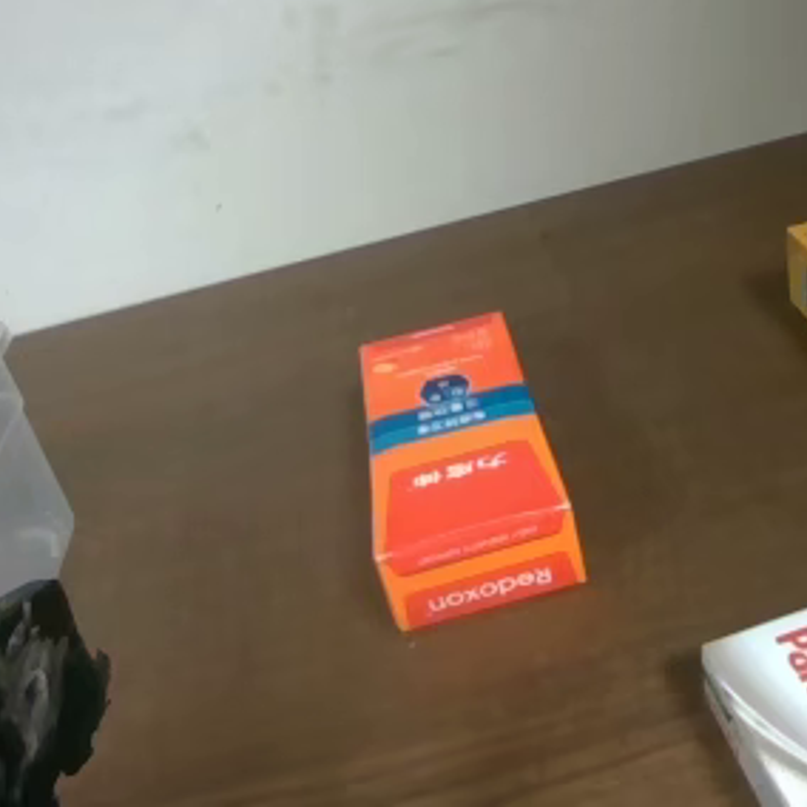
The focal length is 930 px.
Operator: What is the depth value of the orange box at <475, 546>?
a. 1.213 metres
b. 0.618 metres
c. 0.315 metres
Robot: c
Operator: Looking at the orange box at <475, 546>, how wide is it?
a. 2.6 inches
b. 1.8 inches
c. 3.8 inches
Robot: a
